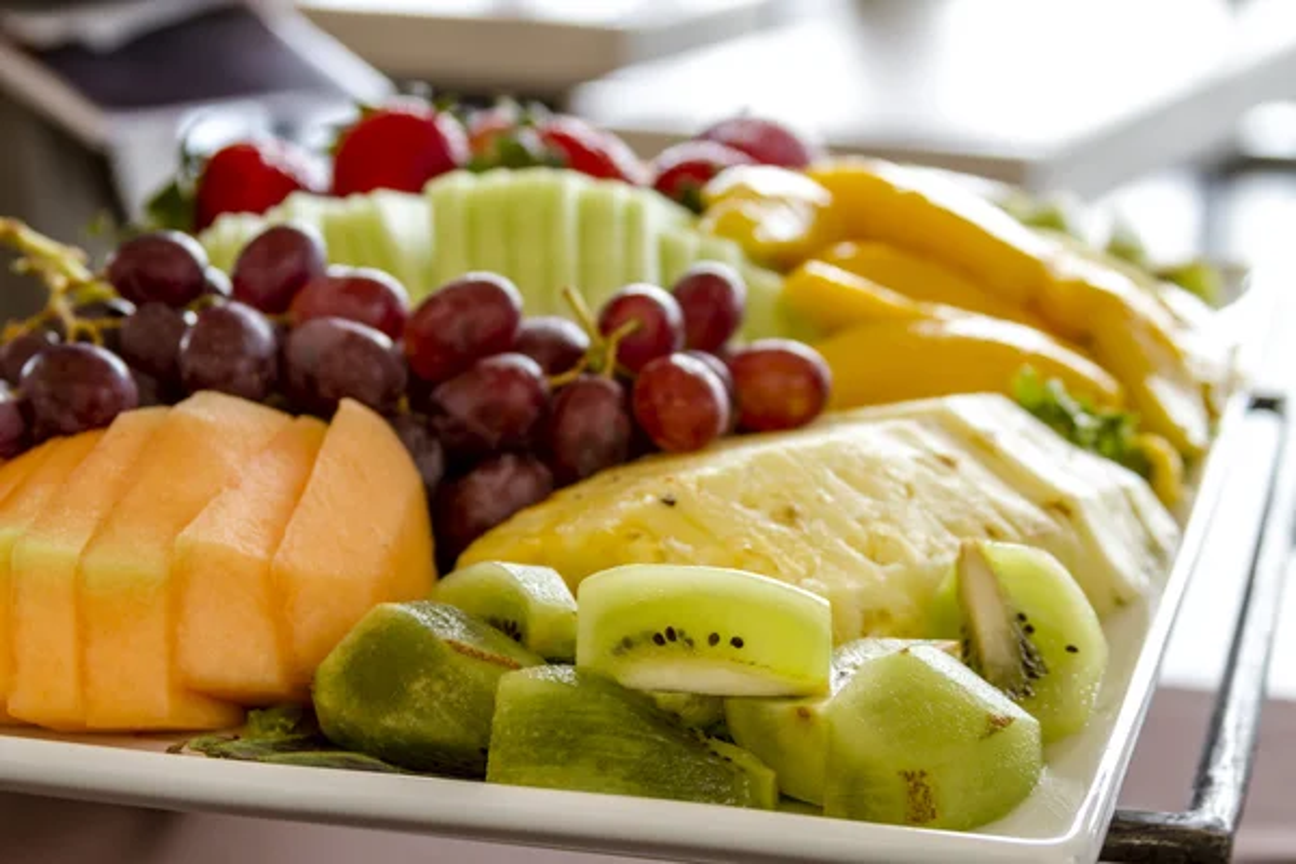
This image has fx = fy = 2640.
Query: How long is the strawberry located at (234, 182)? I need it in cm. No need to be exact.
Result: It measures roughly 5 cm.
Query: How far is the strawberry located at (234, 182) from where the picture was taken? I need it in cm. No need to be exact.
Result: 72 cm or so.
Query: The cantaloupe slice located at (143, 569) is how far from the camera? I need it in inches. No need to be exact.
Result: It's 18 in away.
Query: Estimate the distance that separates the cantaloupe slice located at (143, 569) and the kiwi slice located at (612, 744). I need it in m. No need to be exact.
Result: Close to 0.09 m.
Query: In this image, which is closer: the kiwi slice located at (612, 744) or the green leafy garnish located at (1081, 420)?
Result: Closer: the kiwi slice
